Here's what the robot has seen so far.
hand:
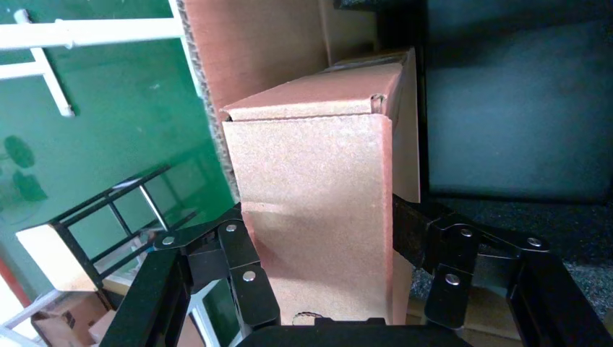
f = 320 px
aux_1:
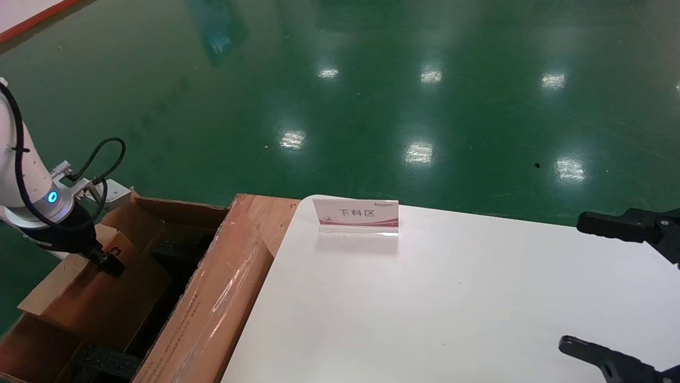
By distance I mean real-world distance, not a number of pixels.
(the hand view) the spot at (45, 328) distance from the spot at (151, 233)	0.5 m
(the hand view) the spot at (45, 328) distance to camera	1.2 m
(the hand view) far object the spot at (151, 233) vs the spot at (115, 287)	the spot at (151, 233)
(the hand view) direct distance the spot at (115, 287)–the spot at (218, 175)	0.6 m
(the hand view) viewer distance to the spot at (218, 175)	1.3 m
